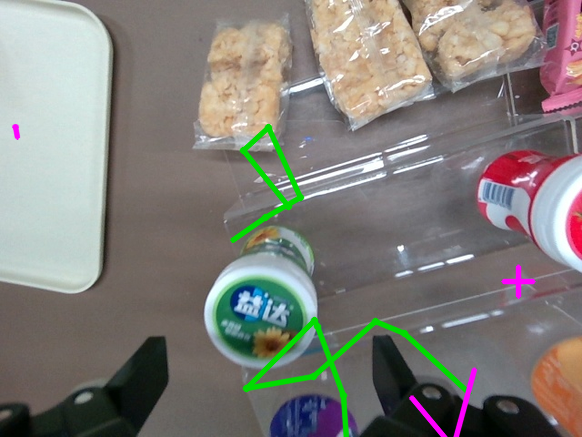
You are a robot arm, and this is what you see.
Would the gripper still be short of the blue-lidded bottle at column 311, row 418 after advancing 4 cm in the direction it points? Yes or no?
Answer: no
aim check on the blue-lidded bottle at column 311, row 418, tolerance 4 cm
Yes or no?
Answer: no
